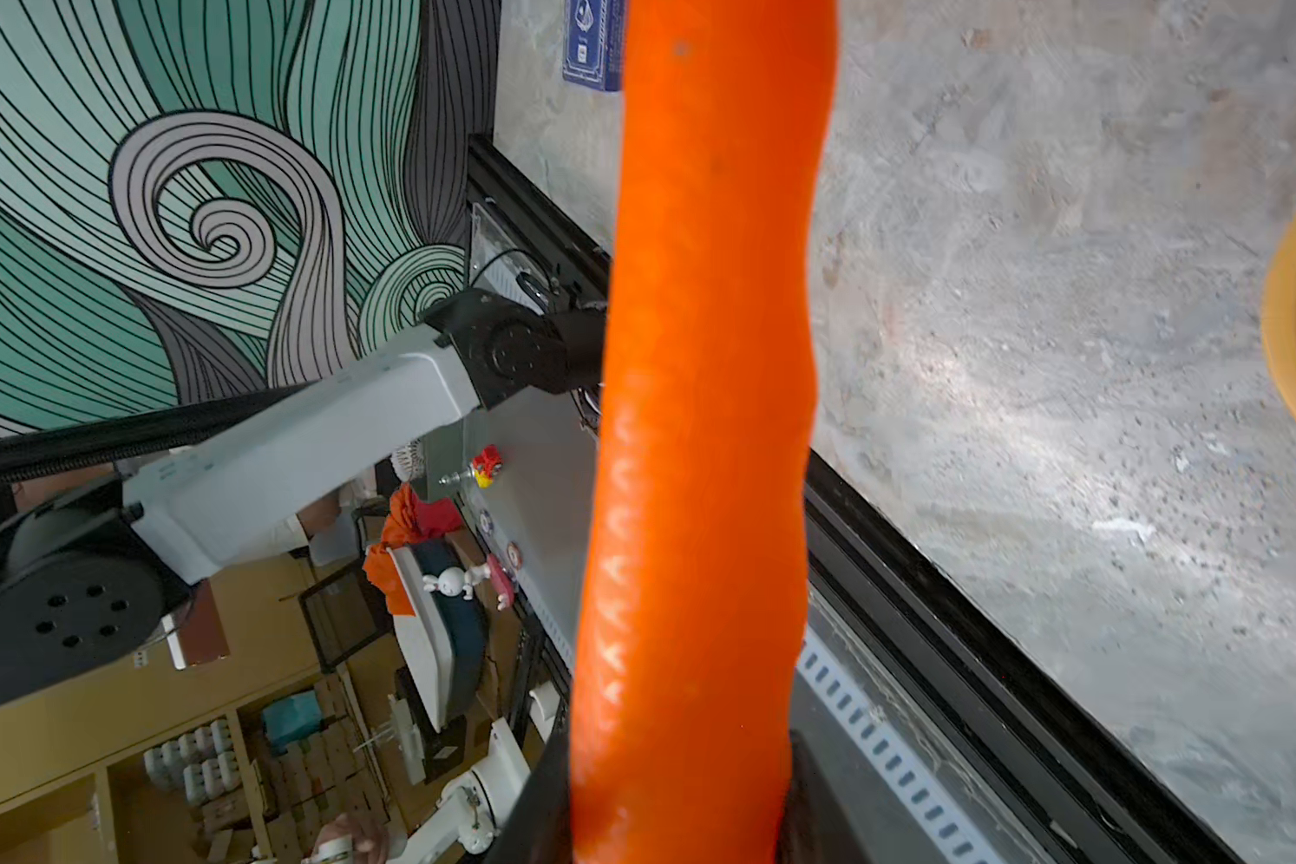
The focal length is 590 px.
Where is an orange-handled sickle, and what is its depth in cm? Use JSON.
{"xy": [692, 623], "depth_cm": 6.8}
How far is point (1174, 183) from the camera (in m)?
0.223
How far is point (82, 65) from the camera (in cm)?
44.8
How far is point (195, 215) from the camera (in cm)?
54.8
